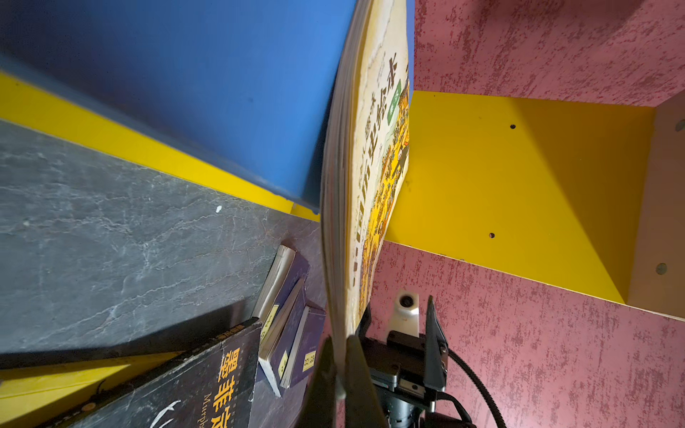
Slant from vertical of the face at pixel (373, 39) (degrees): 83 deg
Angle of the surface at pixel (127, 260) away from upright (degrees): 90 deg
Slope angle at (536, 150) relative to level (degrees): 89 deg
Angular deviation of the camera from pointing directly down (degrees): 72 deg
